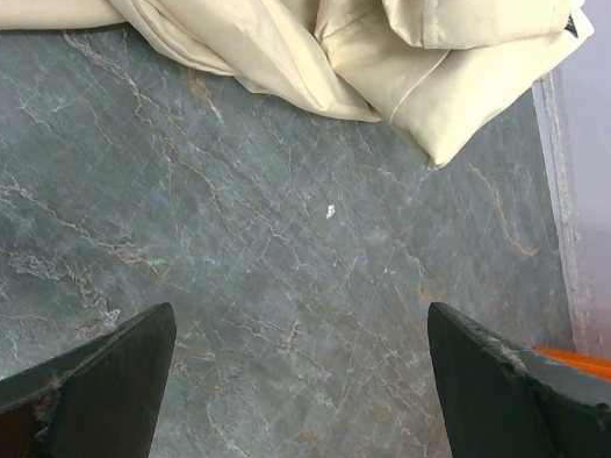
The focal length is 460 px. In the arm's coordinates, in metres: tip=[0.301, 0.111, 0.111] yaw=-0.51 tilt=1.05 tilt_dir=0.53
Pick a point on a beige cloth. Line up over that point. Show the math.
Beige cloth: pixel (431, 55)
Going straight down, the gripper lands at: (163, 289)
Offset right in the picture: about 0.110 m
Offset up in the picture: about 0.119 m
Picture right, in the arm's axes = (cos(yaw), sin(yaw)) = (cos(-0.51), sin(-0.51)) = (0.873, -0.488)
Picture up, in the arm's axes = (-sin(yaw), cos(yaw)) = (0.488, 0.873)
Move = offset right * picture right + offset up * picture up = 0.110 * (0.873, -0.488) + 0.119 * (0.488, 0.873) = (0.154, 0.050) m
Goal = tip + move = (0.301, 0.111) + (0.154, 0.050) = (0.455, 0.161) m
Distance to move = sqrt(0.154^2 + 0.050^2) = 0.162 m
Lined up already (within 0.02 m)? 0.162 >= 0.02, so no
